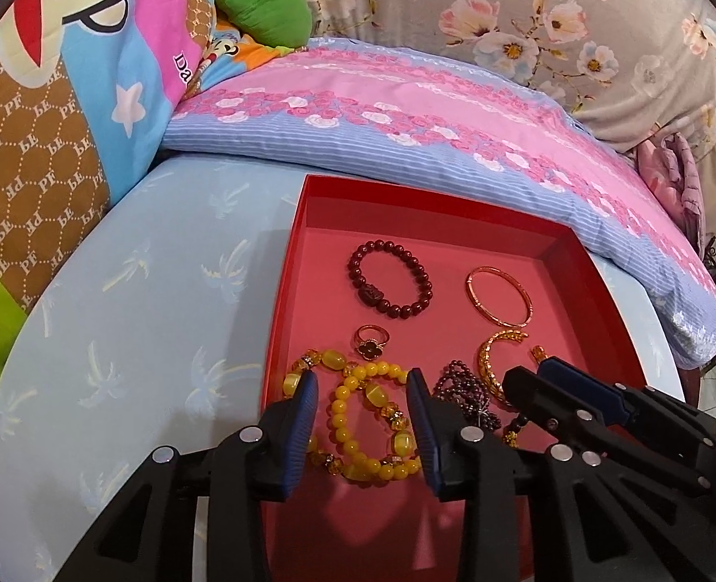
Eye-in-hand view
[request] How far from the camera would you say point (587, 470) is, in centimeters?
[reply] Looks like 5.4 centimeters.
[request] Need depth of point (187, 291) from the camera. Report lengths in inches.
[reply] The camera is 7.3 inches from point (187, 291).
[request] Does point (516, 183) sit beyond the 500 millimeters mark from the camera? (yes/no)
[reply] No
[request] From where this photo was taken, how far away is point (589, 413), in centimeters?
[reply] Somewhere near 8.5 centimeters.
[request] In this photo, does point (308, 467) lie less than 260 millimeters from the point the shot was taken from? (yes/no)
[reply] Yes
